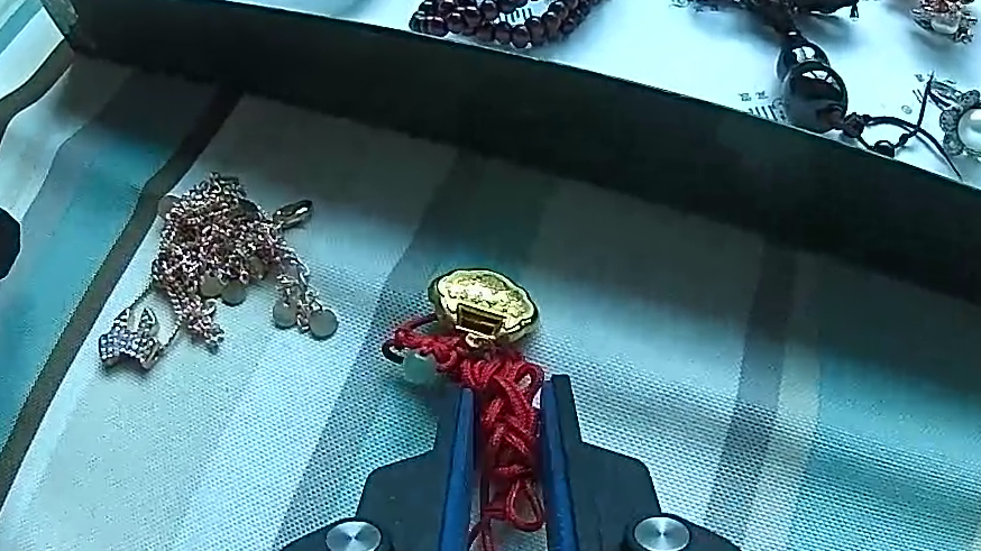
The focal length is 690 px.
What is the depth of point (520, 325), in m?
0.132
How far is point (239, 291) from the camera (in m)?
0.147
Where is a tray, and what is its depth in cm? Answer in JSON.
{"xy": [612, 128], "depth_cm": 13.7}
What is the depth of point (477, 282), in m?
0.135
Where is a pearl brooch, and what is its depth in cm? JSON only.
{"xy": [973, 125], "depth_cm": 14.7}
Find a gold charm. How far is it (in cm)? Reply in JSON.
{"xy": [480, 304], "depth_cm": 13.2}
